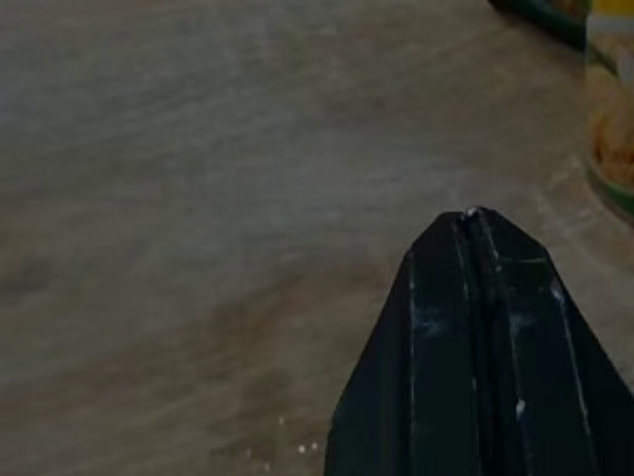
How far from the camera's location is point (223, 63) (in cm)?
31.7

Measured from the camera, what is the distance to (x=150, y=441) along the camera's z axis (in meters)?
0.20

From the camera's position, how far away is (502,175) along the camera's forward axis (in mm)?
254

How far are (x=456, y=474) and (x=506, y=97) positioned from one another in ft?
0.77

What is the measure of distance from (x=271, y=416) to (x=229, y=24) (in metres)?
0.20

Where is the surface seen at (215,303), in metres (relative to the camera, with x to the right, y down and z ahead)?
(-0.026, 0.016, 0.226)

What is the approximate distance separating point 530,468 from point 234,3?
318 mm

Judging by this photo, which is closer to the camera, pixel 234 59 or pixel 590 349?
pixel 590 349

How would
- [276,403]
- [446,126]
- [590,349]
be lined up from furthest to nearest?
1. [446,126]
2. [276,403]
3. [590,349]

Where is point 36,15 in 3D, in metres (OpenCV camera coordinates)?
(-0.119, -0.096, 0.359)

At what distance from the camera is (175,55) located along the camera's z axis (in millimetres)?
325

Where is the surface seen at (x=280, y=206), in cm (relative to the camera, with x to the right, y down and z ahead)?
(-1.0, -1.0, 25.3)

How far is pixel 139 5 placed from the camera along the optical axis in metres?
0.36

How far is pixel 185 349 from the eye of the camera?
0.707 ft

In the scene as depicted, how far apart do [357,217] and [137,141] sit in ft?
0.28

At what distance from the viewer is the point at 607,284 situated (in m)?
0.22

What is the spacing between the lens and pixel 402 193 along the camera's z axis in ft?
0.83

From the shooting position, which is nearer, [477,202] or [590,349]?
[590,349]

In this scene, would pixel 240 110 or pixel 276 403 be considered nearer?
pixel 276 403

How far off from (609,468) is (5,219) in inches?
8.81

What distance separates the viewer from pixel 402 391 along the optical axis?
74mm

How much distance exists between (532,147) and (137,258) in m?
0.13

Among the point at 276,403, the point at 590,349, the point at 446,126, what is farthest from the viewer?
the point at 446,126
